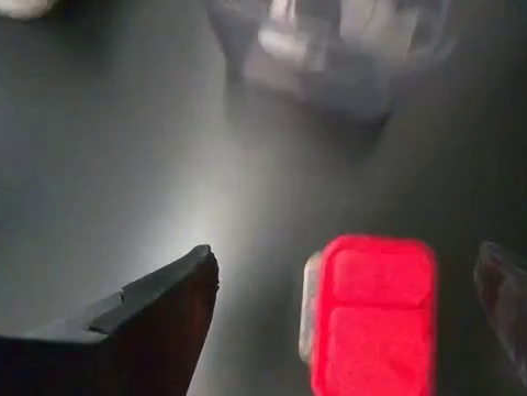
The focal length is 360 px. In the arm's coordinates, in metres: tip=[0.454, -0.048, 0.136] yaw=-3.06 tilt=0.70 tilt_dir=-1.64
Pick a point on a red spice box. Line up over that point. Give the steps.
Red spice box: at (376, 314)
Going straight down, the gripper lands at: (323, 283)
Error right in the image ≈ 0.023 m
Error up in the image ≈ -0.013 m
Image right, in the arm's axes = (cos(yaw), sin(yaw)) = (cos(-3.06), sin(-3.06)) = (-0.997, -0.082)
Image up, in the arm's axes = (-sin(yaw), cos(yaw)) = (0.082, -0.997)
Move = error right · image right + error up · image up = 0.023 · (-0.997, -0.082) + (-0.013) · (0.082, -0.997) = (-0.024, 0.011) m
Target = tip + move = (0.454, -0.048) + (-0.024, 0.011) = (0.430, -0.037) m
Distance to move = √((-0.024)² + 0.011²) = 0.026 m
Lined up before moving (within 0.02 m)? 0.026 ≥ 0.02, so no
